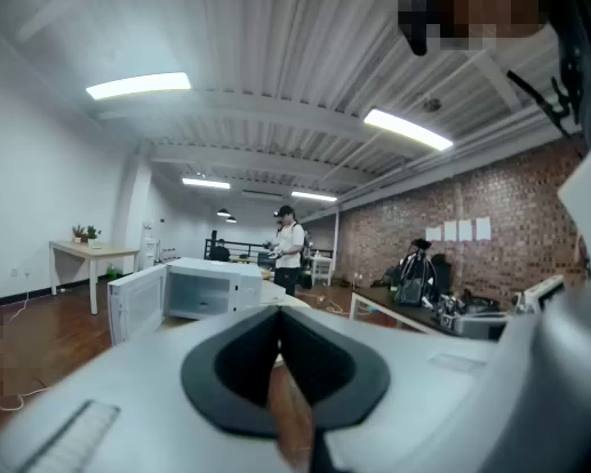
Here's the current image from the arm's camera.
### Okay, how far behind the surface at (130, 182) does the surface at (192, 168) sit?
1.40 metres

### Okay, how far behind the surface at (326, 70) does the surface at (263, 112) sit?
0.34 metres

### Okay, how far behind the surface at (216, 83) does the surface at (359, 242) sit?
2.79 metres

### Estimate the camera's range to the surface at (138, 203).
2.35 metres

